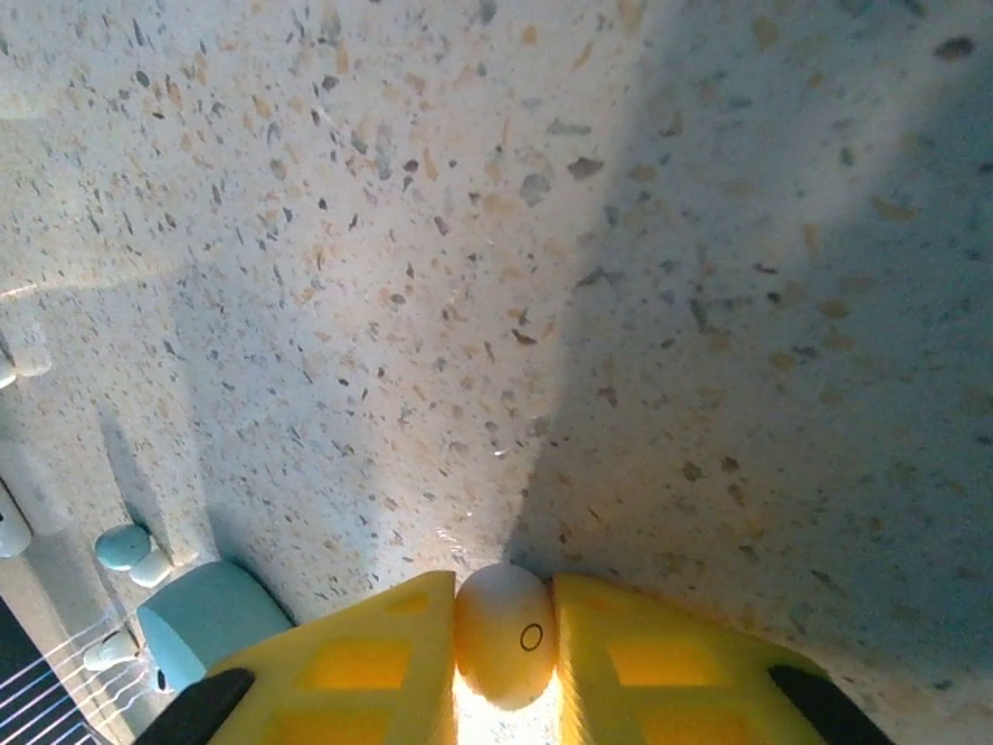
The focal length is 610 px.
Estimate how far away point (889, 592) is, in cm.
6.2
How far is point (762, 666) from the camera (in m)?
0.06
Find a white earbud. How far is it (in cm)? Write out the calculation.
Pixel: (498, 621)
Opposite edges: (505, 562), (505, 710)
Span in pixels = 710 - 562 = 148 px
Physical span ≈ 2.1 cm
Depth = focal length · physical span / span in pixels = 610 · 2.1 / 148 = 8.7 cm
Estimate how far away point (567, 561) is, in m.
0.09
